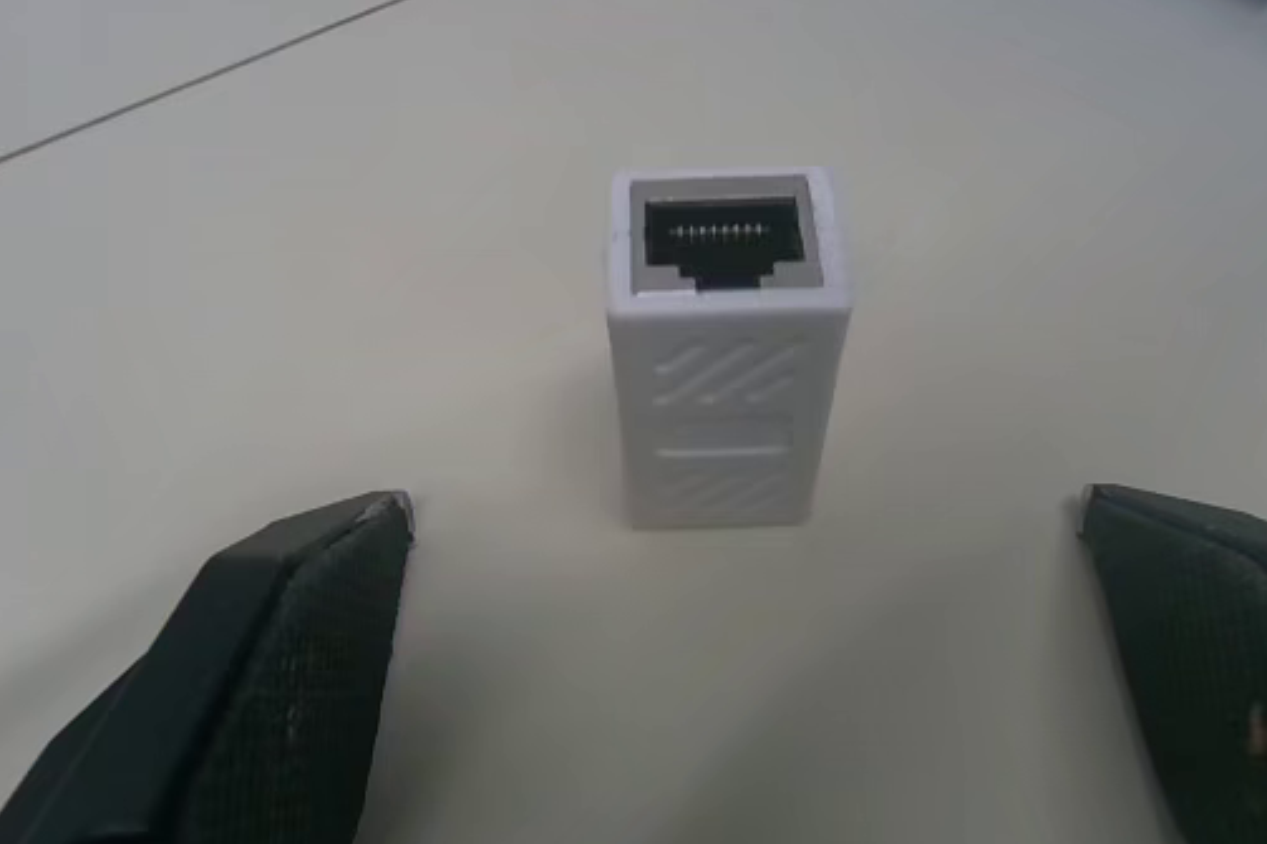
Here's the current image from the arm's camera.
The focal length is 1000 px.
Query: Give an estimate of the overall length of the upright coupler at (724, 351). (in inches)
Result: Around 1.5 in, longest side.
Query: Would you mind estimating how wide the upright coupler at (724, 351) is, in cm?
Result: 2.1 cm
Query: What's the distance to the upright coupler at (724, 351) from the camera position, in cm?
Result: 9.0 cm, roughly.
